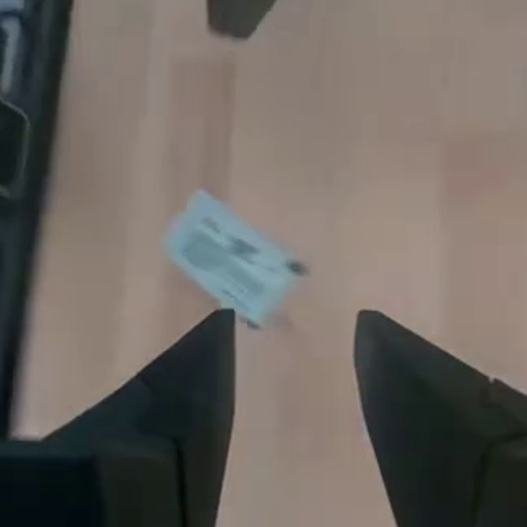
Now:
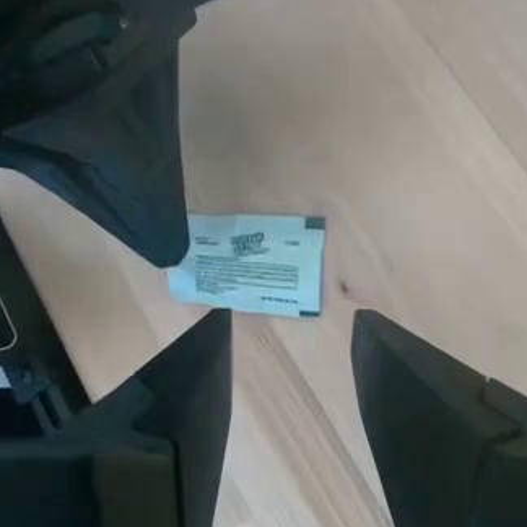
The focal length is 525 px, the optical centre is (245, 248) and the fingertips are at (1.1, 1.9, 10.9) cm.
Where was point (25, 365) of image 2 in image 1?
[5, 215]
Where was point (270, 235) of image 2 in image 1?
[260, 254]
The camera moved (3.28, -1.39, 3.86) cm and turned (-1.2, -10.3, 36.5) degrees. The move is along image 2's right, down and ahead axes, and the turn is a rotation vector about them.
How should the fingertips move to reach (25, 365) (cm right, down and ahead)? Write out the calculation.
Match in image 1: (5, 215)
Lens distortion: small
Corrected for the turn = (5, 215) rotated by (1.2, 10.3, -36.5) degrees = (128, 319)
Disparity in x = 128 - 25 = 103 px
Pixels from centre = 128 - 245 = -117 px
Depth = (focal length * move right - pixels from centre * move ahead) / disparity = (525 * 3.28 - (-117) * 3.86) / 103 = (1722 - (-451.62)) / 103 = 2173.62 / 103 = 21.1 cm
Right of the camera = (x - centre x) * depth / focal length = (25 - 245) * 21.1 / 525 = -8.8 cm
Down from the camera = (y - centre y) * depth / focal length = (365 - 248) * 21.1 / 525 = 4.7 cm
From the fingertips = (right, down, depth) - fingertips = (-8.8, 4.7, 21.1) - (1.1, 1.9, 10.9) = (-9.9, 2.8, 10.2) cm
Between the fingers? no
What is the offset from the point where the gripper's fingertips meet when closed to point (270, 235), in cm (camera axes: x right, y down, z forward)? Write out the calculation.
Match in image 1: (260, 254)
Lens distortion: small
Corrected for the turn = (260, 254) rotated by (1.2, 10.3, -36.5) degrees = (347, 204)
Disparity in x = 347 - 270 = 77 px
Pixels from centre = 347 - 245 = 102 px
Depth = (focal length * move right - pixels from centre * move ahead) / disparity = (525 * 3.28 - 102 * 3.86) / 77 = (1722 - 393.72) / 77 = 1328.28 / 77 = 17.3 cm
Right of the camera = (x - centre x) * depth / focal length = (270 - 245) * 17.3 / 525 = 0.8 cm
Down from the camera = (y - centre y) * depth / focal length = (235 - 248) * 17.3 / 525 = -0.4 cm
From the fingertips = (right, down, depth) - fingertips = (0.8, -0.4, 17.3) - (1.1, 1.9, 10.9) = (-0.3, -2.3, 6.4) cm
Between the fingers? no
